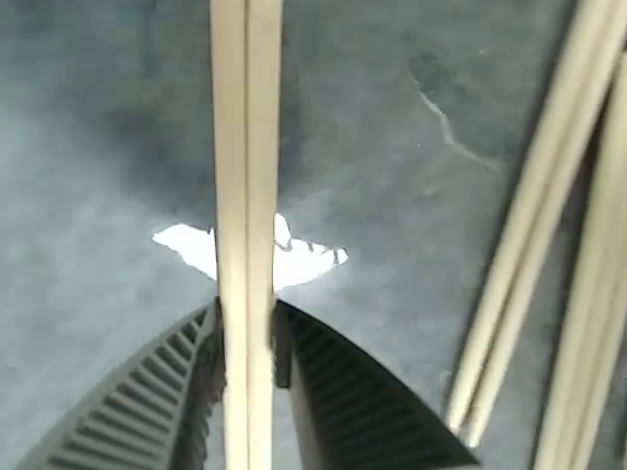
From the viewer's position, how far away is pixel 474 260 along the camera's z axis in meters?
0.158

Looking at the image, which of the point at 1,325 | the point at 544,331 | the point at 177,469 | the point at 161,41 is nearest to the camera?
the point at 177,469

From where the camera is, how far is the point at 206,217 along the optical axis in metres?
0.139

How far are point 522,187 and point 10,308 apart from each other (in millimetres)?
133

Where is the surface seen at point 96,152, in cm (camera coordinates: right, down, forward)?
(-4.9, -1.9, 12.6)

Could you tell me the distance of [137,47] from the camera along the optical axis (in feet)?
0.381

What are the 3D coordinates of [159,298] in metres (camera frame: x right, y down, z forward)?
(-0.041, 0.017, 0.149)

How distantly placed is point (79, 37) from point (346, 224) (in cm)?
7.5

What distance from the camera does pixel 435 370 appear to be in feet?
0.583

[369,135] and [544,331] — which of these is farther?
[544,331]

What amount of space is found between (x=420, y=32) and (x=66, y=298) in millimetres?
107

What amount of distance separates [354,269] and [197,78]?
6.5 centimetres

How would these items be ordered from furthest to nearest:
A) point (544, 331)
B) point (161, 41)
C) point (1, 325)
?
1. point (544, 331)
2. point (1, 325)
3. point (161, 41)

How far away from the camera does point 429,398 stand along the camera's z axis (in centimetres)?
18.4

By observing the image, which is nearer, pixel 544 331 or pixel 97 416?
pixel 97 416

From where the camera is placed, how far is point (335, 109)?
0.427ft

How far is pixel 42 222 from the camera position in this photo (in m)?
0.132

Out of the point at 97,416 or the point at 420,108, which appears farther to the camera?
the point at 420,108

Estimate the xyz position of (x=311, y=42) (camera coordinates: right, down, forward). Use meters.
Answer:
(0.000, -0.041, 0.122)

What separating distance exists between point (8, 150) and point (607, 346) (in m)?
0.171

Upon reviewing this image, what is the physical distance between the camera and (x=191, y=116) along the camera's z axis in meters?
0.126

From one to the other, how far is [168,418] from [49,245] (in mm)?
66

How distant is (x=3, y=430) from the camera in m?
0.163
